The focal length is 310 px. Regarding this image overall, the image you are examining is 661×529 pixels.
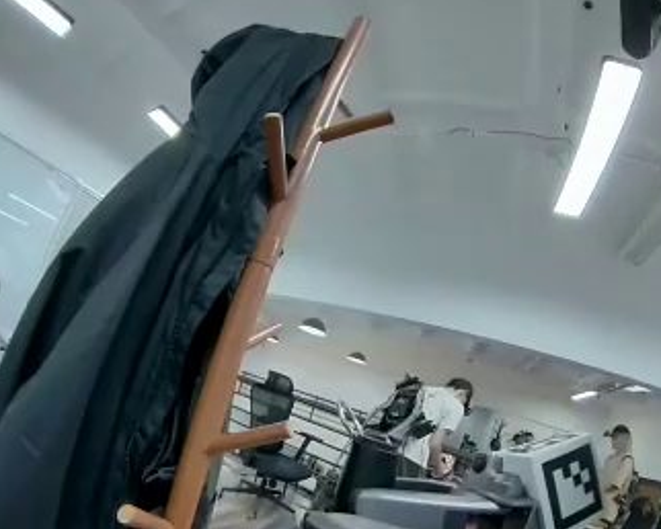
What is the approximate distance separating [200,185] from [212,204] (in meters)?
0.025

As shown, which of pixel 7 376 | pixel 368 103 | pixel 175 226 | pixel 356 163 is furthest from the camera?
pixel 356 163

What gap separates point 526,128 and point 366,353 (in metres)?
3.506

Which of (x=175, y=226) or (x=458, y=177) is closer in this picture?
(x=175, y=226)

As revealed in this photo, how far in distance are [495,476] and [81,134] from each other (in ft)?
13.964

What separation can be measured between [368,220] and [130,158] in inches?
117.74

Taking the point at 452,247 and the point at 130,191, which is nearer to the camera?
the point at 130,191

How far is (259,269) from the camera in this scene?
327 mm

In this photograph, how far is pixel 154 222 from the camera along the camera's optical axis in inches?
10.46

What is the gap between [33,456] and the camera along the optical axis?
0.130m

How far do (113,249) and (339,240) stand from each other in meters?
3.731

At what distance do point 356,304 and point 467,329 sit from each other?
123.3cm

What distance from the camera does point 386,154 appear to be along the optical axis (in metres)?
3.468

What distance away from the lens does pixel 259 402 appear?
2.374 metres

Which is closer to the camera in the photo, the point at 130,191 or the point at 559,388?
the point at 130,191

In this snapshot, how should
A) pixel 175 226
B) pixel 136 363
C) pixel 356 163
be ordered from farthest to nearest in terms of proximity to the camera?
pixel 356 163 → pixel 175 226 → pixel 136 363

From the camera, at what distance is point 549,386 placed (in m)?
3.773

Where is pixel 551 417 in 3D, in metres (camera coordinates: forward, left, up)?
(3.595, -3.213, -1.911)

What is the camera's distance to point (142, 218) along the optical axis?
0.264 metres

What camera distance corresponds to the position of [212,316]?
313mm

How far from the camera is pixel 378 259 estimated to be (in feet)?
12.084

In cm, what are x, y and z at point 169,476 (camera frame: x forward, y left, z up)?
(25.1, 17.5, -22.1)

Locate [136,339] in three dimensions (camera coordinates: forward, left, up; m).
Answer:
(0.269, 0.194, -0.065)
